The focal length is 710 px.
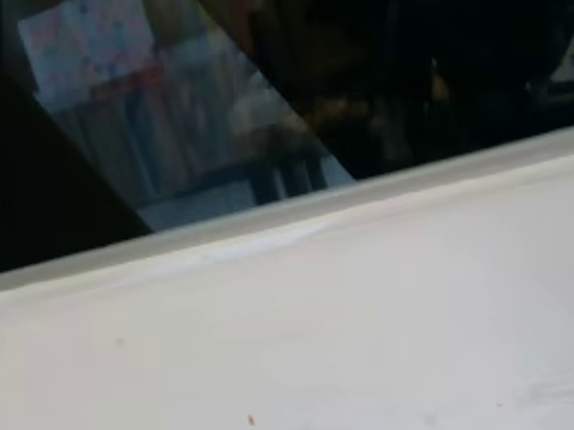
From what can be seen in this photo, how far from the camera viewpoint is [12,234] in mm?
728

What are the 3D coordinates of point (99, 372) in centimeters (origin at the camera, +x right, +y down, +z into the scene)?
(-20.1, 16.8, 73.3)

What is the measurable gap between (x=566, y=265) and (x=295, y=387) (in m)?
0.272

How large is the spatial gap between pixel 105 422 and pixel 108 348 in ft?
0.309

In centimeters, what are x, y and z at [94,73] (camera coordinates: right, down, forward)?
(-18.6, -13.7, 66.9)

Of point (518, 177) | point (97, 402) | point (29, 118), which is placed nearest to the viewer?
point (518, 177)

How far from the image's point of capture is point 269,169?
27.12 inches

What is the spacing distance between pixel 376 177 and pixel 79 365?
1.191 ft

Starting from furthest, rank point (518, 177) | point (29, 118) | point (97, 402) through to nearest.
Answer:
point (97, 402)
point (29, 118)
point (518, 177)

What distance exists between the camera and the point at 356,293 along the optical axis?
683 mm

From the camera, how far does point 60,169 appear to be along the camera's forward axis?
2.300ft

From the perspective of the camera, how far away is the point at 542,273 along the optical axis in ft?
2.178

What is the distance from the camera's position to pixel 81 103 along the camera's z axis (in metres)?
0.679

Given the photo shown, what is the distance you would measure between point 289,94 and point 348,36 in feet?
0.237

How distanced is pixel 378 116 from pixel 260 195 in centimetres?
13.1

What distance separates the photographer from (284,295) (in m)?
0.690

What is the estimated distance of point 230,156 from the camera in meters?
0.687

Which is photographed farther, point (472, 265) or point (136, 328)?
point (136, 328)

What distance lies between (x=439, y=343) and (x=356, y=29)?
11.77 inches

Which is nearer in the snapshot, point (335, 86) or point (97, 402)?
point (335, 86)

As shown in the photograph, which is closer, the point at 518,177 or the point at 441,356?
the point at 518,177

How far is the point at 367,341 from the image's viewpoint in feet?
2.290

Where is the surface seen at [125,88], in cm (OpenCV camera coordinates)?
(-15.6, -12.2, 67.2)
